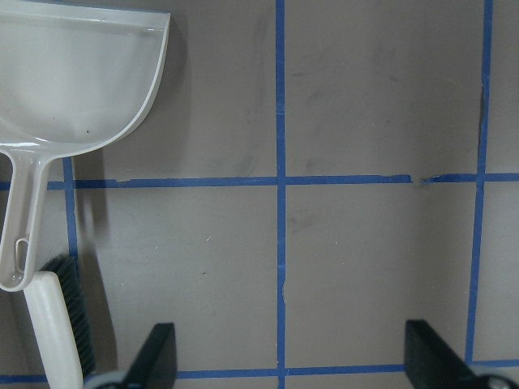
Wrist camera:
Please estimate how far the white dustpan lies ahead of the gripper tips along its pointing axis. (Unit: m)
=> approximately 0.275 metres
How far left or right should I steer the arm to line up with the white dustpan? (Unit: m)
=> 0.212 metres left
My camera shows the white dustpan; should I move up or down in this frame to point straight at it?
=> up
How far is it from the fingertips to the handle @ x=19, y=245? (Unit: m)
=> approximately 0.319 metres
